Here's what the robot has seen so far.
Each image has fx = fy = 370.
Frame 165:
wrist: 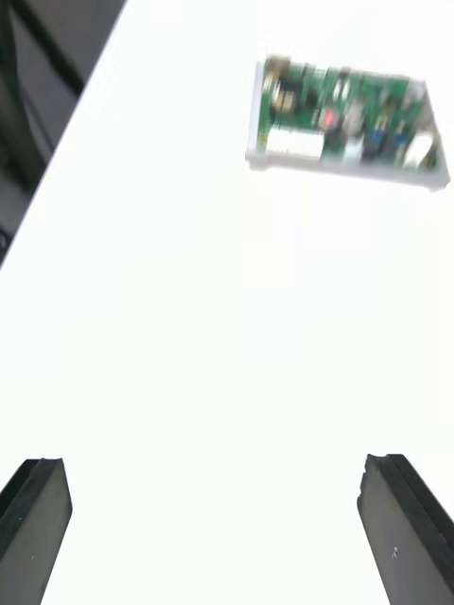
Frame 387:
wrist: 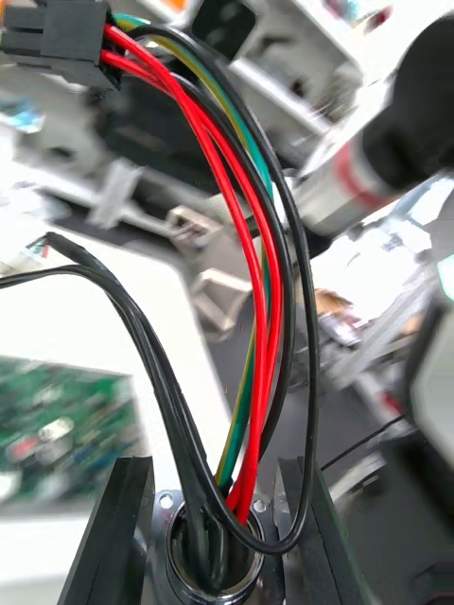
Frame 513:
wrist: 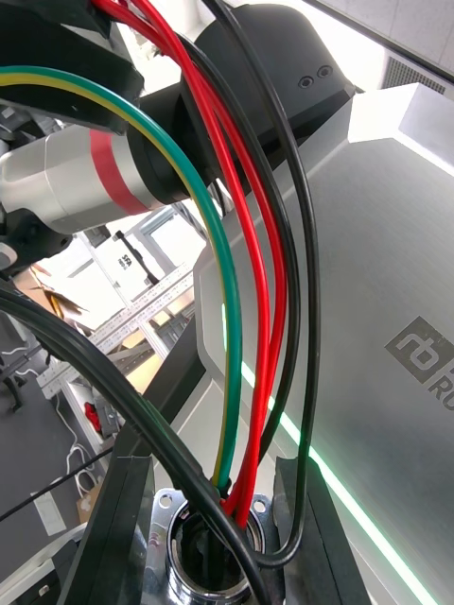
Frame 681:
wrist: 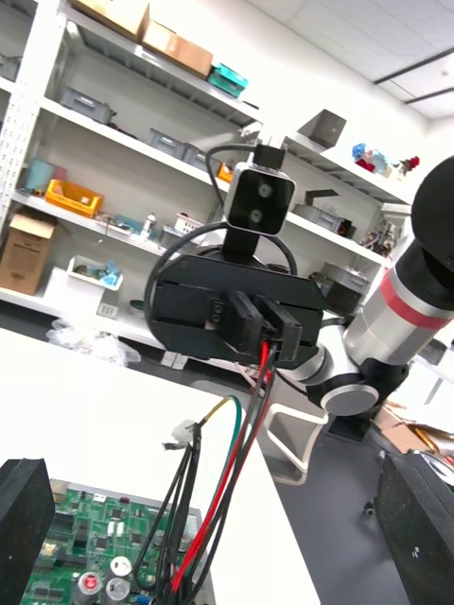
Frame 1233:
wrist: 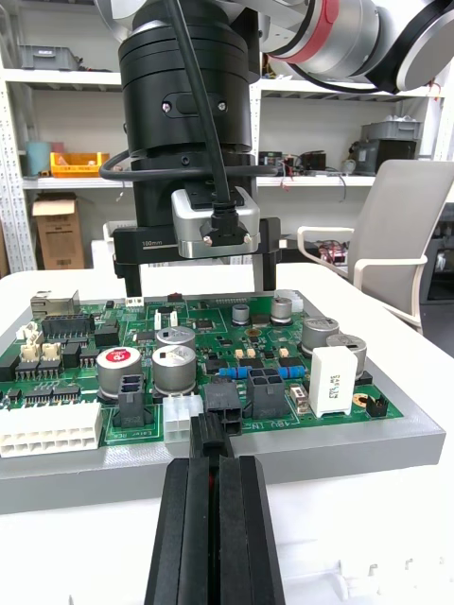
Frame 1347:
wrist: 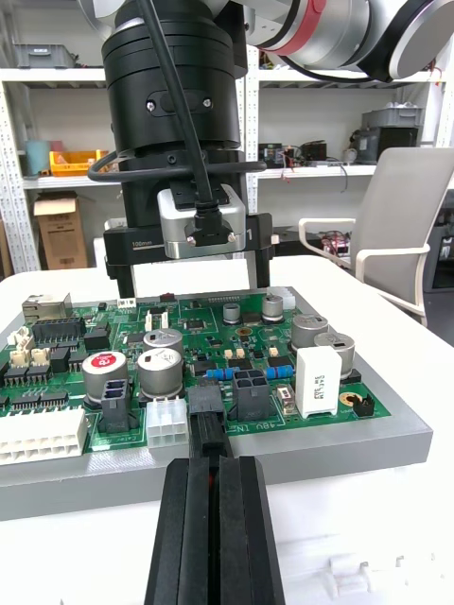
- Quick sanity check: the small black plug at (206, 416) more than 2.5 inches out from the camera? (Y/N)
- Y
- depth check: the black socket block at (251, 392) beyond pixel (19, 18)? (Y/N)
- N
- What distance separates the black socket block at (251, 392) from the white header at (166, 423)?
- around 1.4 inches
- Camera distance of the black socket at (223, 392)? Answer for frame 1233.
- around 5.8 inches
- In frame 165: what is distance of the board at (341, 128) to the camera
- around 14.2 inches
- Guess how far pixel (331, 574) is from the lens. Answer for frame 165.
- around 12.7 inches
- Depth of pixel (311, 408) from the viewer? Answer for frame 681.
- around 57.5 inches
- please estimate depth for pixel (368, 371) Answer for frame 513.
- around 5.3 inches
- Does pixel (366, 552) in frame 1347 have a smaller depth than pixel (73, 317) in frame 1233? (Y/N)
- Y
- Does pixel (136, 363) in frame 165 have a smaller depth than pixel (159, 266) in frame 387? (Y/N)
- Y
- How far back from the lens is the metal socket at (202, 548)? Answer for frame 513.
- around 3.3 inches
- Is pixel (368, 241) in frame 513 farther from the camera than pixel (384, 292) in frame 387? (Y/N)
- N
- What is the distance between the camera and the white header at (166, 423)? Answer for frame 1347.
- around 5.4 inches
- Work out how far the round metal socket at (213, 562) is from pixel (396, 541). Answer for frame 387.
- around 13.8 inches
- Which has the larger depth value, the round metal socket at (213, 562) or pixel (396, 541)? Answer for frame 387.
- pixel (396, 541)
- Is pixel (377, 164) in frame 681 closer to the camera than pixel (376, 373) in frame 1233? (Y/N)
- N
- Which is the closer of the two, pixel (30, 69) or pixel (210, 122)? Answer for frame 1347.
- pixel (210, 122)
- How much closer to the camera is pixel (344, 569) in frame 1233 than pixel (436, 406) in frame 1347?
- 8.5 inches
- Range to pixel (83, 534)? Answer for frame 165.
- around 12.8 inches
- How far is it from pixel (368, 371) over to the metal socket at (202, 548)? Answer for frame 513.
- around 3.3 inches
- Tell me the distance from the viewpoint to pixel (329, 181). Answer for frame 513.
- around 6.0 inches
